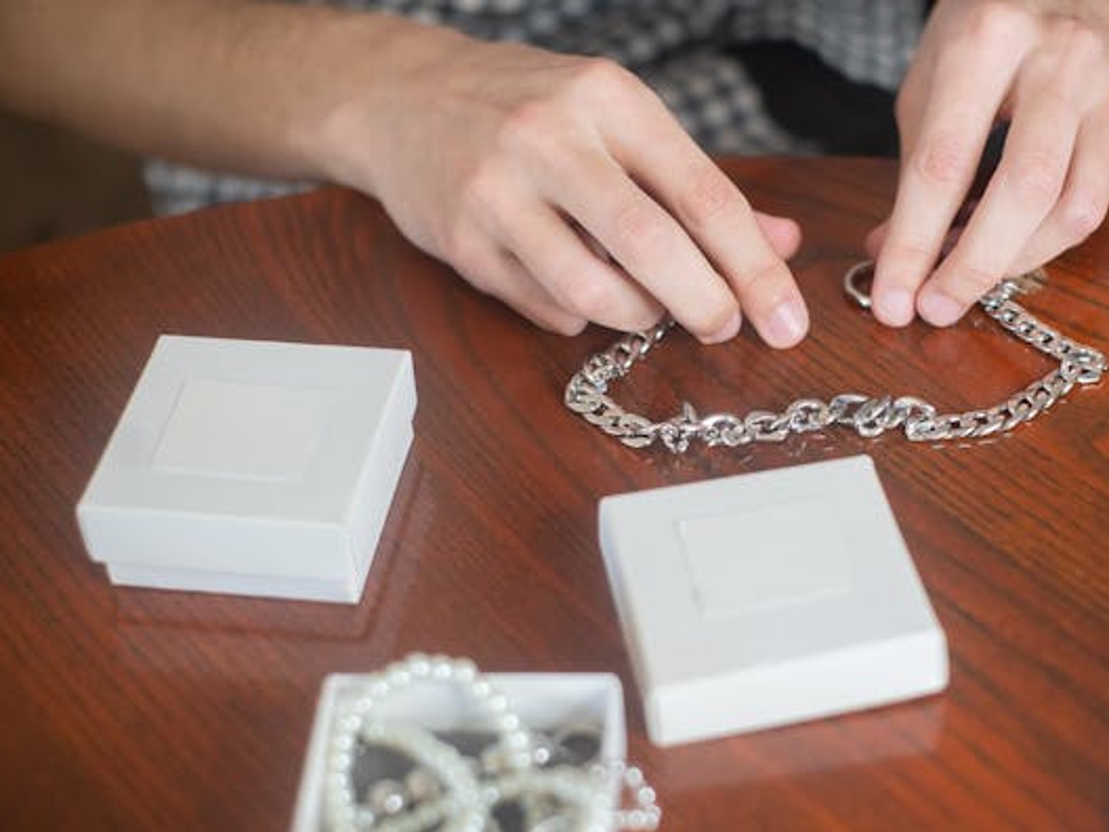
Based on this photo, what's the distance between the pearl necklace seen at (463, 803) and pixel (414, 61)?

331 millimetres

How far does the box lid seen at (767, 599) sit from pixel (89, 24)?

435 millimetres

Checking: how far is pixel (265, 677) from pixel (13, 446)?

134 millimetres

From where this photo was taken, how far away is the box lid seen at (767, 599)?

667 millimetres

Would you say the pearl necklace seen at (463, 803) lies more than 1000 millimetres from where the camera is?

No

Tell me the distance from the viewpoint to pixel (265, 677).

685 millimetres

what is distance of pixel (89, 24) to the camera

938 millimetres

